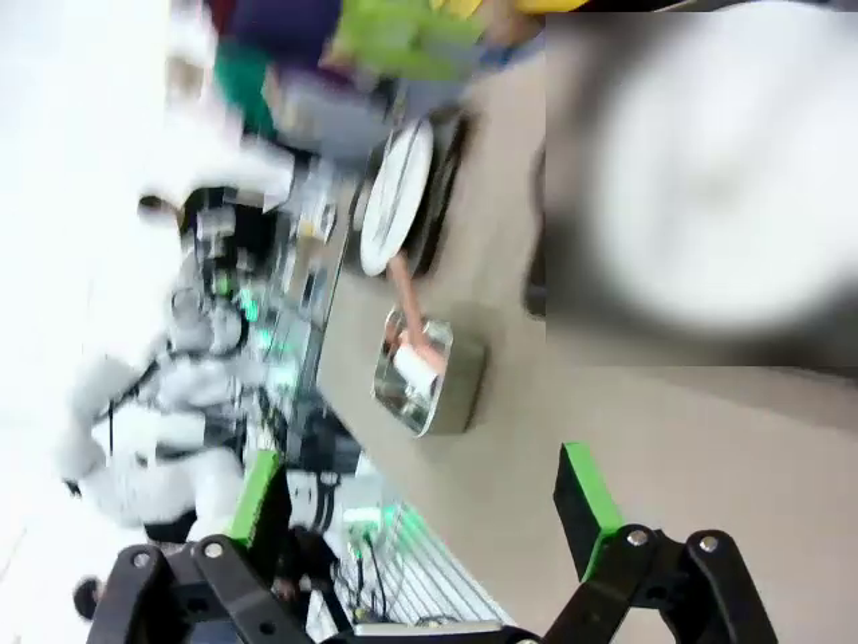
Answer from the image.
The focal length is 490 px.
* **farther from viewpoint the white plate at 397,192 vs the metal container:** The white plate
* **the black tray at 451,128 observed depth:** 713 mm
